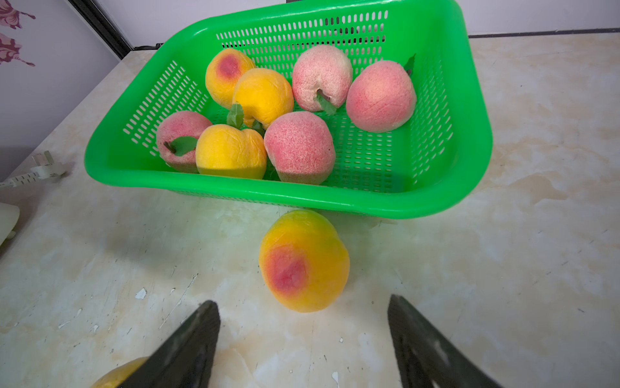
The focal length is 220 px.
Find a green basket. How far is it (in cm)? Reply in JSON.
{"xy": [403, 173], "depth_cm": 24.7}
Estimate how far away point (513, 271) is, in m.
0.185
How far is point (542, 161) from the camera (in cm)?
22.1
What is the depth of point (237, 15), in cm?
30.8
